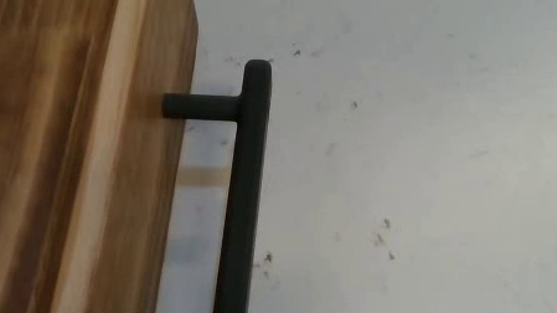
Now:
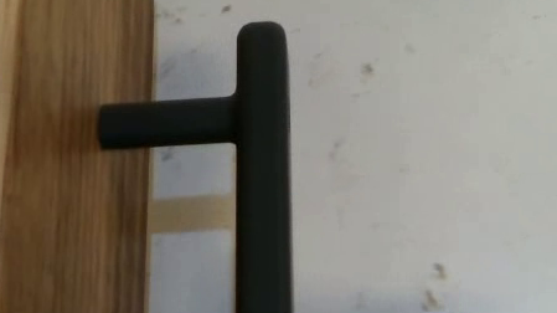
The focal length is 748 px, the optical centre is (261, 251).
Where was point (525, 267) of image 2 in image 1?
[437, 226]
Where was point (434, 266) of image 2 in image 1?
[384, 220]
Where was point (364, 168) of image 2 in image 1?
[347, 161]
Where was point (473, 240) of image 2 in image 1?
[408, 208]
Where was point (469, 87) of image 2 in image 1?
[417, 122]
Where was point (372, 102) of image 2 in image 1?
[357, 124]
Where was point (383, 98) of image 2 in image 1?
[364, 123]
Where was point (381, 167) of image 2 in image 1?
[358, 162]
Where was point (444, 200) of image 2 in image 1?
[394, 184]
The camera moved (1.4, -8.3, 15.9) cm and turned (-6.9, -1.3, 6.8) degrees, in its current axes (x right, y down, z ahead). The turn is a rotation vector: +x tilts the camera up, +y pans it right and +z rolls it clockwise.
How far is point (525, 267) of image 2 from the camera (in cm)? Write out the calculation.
Same point in image 1: (437, 226)
Lens distortion: small
Corrected for the turn = (437, 226) rotated by (6.9, 1.3, -6.8) degrees = (448, 113)
Parallax in y = 113 - 267 = -154 px
Pixels from centre = 113 - 251 = -138 px
Depth = (focal length * move down - pixels from centre * move ahead) / parallax = (748 * (-8.3) - (-138) * 15.9) / (-154) = (-6208.4 - (-2194.2)) / (-154) = -4014.2 / (-154) = 26.1 cm
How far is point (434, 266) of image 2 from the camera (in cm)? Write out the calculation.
Same point in image 1: (384, 220)
Lens distortion: small
Corrected for the turn = (384, 220) rotated by (6.9, 1.3, -6.8) degrees = (393, 113)
Parallax in y = 113 - 266 = -153 px
Pixels from centre = 113 - 251 = -138 px
Depth = (focal length * move down - pixels from centre * move ahead) / parallax = (748 * (-8.3) - (-138) * 15.9) / (-153) = (-6208.4 - (-2194.2)) / (-153) = -4014.2 / (-153) = 26.2 cm
